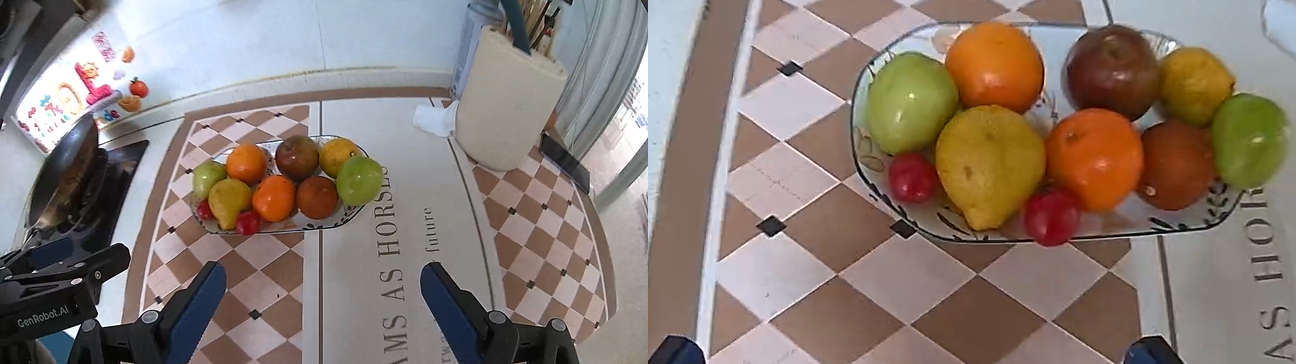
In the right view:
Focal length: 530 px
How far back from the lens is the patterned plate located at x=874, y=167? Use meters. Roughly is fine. Somewhere near 0.31 meters.
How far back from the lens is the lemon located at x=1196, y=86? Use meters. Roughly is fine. Somewhere near 0.31 meters.
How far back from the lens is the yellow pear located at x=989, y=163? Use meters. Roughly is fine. Somewhere near 0.27 meters.
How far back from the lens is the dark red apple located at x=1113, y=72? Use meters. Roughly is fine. Somewhere near 0.31 meters.
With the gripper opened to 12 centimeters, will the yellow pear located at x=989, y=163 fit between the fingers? Yes
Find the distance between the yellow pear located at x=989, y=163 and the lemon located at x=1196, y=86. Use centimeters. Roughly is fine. It's about 16 centimeters.
